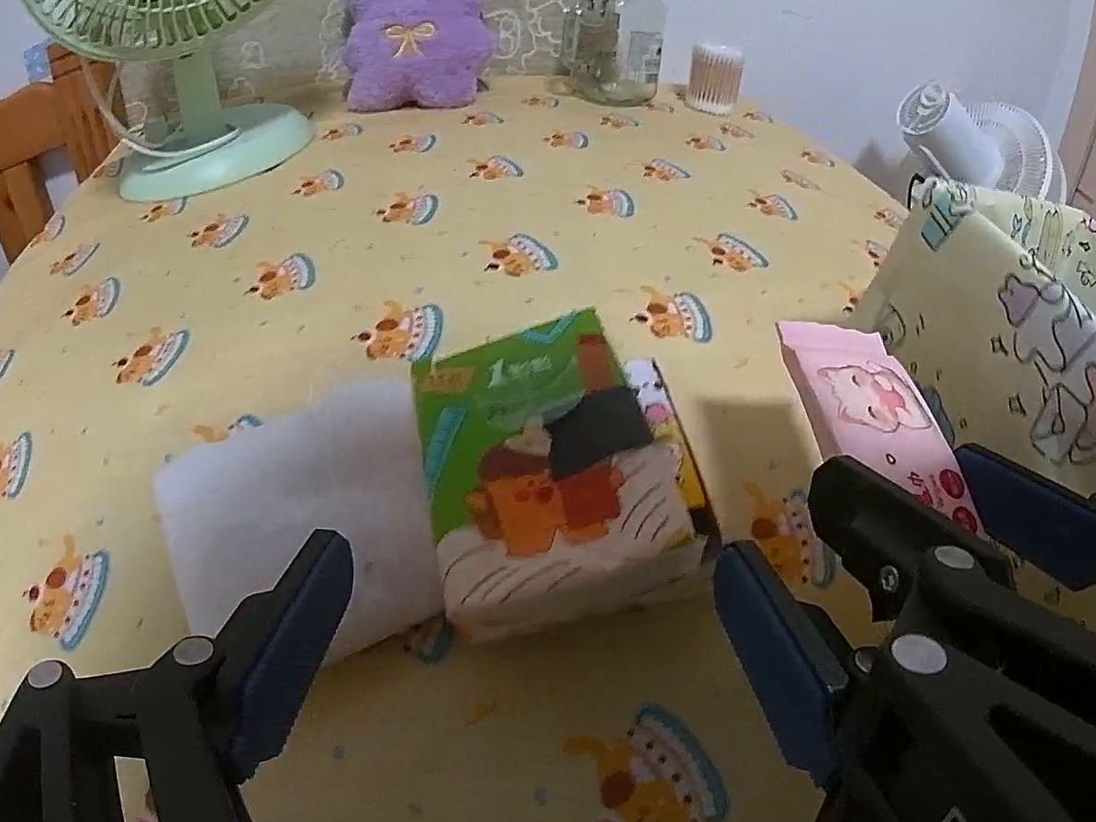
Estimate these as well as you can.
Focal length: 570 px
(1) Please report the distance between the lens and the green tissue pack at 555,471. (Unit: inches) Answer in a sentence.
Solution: That's 4.6 inches.
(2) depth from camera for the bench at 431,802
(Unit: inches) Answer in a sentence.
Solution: I'd estimate 4.1 inches.
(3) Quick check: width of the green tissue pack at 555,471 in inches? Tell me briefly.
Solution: About 2.0 inches, judging by the image.
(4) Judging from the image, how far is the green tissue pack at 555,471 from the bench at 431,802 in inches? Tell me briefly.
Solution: About 3.3 inches.
